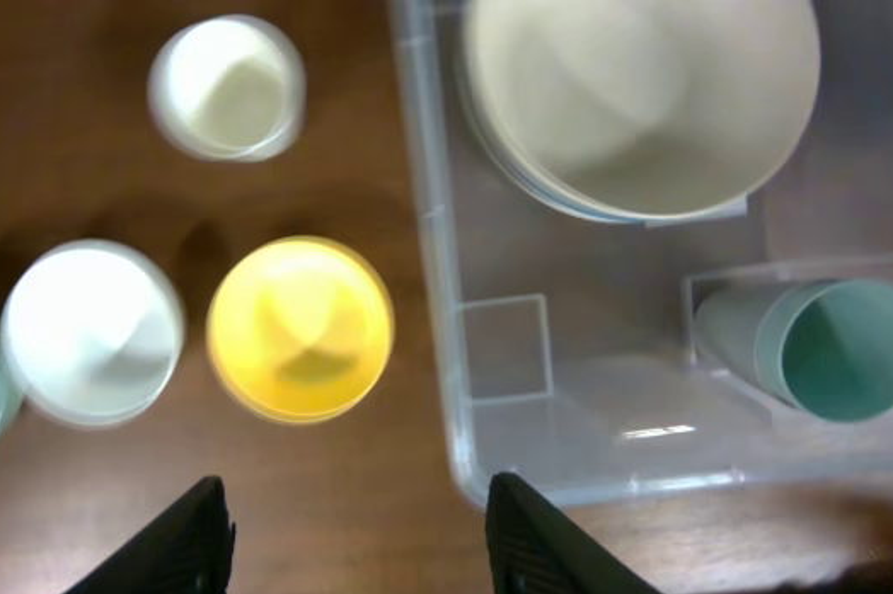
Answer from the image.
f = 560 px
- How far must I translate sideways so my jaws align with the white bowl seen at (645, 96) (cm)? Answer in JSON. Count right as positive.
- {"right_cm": 19.5}
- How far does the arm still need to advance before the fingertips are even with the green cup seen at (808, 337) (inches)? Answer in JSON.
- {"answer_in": 9.4}
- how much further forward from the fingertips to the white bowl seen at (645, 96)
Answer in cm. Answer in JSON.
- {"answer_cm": 34.0}
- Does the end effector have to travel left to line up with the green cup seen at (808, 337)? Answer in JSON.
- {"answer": false}
